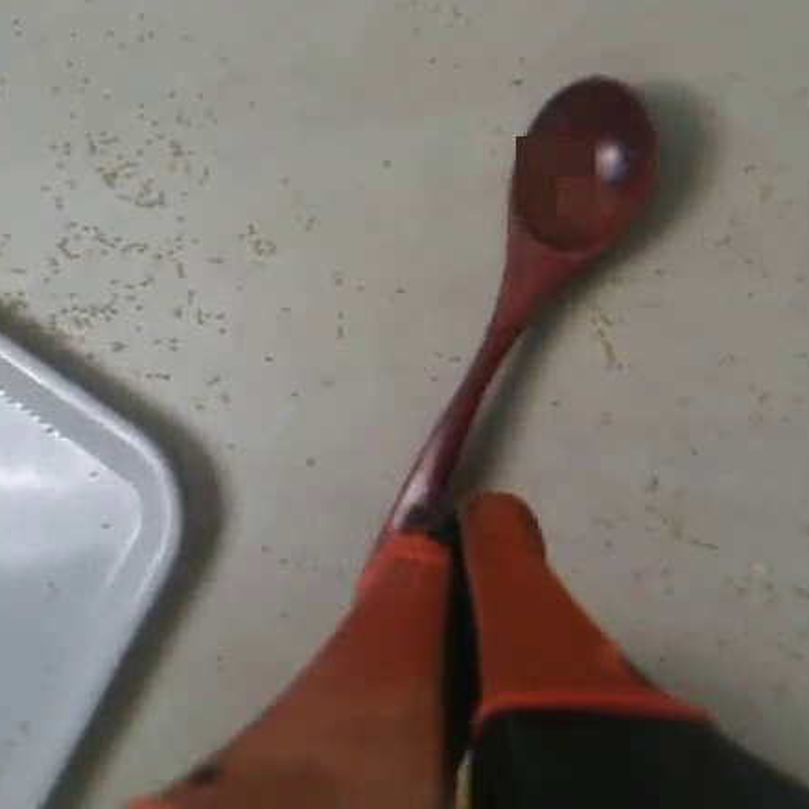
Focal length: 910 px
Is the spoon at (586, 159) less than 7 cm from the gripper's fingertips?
Nope
